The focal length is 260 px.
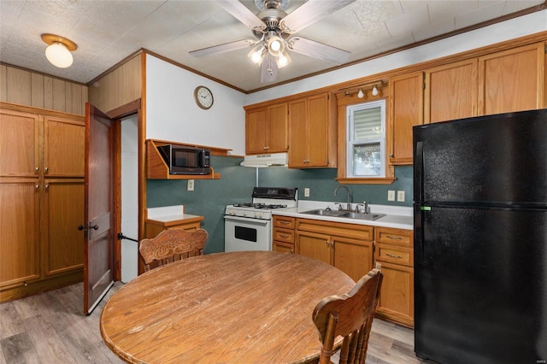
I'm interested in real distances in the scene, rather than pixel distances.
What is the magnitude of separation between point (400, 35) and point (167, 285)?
8.90 feet

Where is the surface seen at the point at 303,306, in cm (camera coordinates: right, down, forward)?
(13, 51, 107)

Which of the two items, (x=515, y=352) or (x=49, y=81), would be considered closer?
(x=515, y=352)

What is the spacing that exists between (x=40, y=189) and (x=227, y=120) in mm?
2293

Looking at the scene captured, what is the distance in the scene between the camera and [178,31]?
7.57 feet

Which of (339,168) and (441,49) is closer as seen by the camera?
(441,49)

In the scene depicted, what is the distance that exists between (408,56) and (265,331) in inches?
109

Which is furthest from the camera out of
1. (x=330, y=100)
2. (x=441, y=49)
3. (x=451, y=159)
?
(x=330, y=100)

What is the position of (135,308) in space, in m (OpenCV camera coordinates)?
(-0.55, 0.50, 1.03)

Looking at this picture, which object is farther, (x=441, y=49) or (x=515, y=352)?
(x=441, y=49)

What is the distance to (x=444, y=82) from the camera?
231 centimetres

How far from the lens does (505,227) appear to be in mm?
1537

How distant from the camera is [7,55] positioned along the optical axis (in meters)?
2.72

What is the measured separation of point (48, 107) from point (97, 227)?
6.17 feet

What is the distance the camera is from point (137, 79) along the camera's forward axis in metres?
2.69

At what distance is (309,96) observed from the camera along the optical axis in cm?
321

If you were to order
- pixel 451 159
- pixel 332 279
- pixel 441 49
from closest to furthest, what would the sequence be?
pixel 332 279 < pixel 451 159 < pixel 441 49

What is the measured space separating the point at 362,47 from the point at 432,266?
2088 mm

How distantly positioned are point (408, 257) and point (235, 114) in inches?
110

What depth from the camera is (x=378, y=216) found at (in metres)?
2.75

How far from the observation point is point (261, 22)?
5.42ft

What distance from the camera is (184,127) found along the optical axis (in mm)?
3021

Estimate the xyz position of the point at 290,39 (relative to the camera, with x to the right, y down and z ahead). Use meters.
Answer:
(0.12, -0.99, 1.79)
